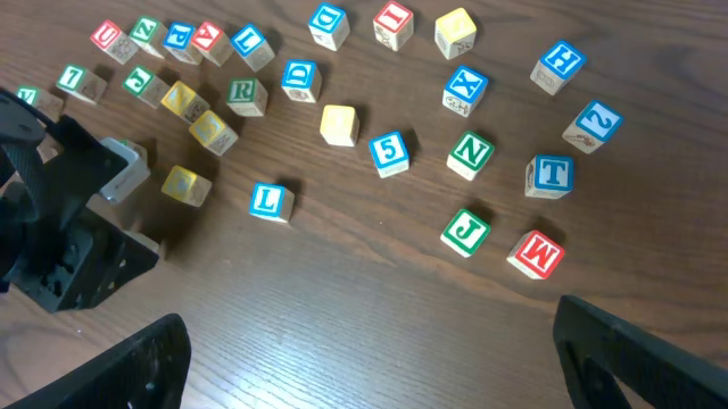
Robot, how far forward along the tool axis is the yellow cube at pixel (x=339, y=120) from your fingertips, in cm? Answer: ~28.2cm
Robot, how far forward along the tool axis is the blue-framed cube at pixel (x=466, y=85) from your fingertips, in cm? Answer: ~28.4cm
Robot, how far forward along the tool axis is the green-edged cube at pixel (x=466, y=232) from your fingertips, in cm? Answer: ~20.4cm
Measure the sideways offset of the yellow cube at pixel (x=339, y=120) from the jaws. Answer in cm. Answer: left by 2.2cm
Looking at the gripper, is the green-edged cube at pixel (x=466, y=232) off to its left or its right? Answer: right
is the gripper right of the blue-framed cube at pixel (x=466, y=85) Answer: no
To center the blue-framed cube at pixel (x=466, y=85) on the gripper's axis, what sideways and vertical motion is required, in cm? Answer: right by 9.7cm / up by 2.8cm
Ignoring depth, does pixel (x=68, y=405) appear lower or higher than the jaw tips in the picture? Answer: lower
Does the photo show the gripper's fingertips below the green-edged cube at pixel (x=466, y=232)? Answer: yes
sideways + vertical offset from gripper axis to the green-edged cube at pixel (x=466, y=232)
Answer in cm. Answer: right by 8.9cm / down by 8.2cm
